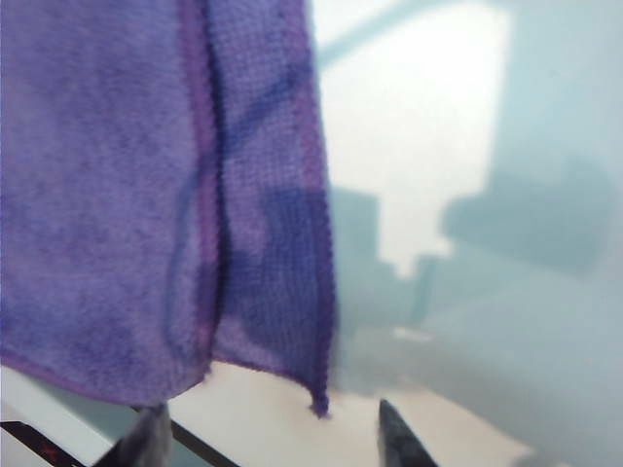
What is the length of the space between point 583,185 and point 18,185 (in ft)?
0.520

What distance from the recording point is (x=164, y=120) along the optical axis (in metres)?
0.110

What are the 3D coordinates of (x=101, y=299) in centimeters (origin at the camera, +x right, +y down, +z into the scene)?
(-7.2, 2.2, 14.8)

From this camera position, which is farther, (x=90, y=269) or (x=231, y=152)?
(x=90, y=269)

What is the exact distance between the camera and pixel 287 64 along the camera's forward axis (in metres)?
0.093

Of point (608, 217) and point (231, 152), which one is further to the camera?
point (231, 152)

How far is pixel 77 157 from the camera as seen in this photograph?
12.7 centimetres

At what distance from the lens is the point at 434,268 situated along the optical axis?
102 millimetres

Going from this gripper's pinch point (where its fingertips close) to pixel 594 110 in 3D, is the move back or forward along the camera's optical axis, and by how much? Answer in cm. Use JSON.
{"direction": "back", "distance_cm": 1.9}

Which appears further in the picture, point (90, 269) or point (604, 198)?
point (90, 269)

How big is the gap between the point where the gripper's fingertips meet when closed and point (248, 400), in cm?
6.2

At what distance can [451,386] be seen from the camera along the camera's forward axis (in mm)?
115

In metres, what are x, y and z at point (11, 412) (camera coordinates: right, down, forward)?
(-0.176, 0.104, 0.255)

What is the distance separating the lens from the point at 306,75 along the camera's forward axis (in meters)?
0.093

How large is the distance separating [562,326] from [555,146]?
0.040 metres

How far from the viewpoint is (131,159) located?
120 mm

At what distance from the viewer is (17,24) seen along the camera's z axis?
0.114 meters

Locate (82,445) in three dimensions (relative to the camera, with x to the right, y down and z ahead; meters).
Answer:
(-0.127, 0.115, 0.239)

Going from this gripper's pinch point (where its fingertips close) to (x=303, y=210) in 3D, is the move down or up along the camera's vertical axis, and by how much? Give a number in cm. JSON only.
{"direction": "up", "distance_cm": 4.2}

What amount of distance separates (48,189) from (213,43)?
80mm

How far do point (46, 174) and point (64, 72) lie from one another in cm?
3.8

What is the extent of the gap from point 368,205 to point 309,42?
3.7 centimetres

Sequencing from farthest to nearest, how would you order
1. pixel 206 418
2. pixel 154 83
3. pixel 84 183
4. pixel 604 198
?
pixel 206 418, pixel 84 183, pixel 154 83, pixel 604 198

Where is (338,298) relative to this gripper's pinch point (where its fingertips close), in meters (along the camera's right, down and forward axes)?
(0.015, -0.020, 0.021)

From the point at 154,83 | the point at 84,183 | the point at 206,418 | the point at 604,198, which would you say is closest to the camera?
the point at 604,198

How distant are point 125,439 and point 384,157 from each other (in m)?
0.075

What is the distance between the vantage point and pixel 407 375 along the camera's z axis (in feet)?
0.391
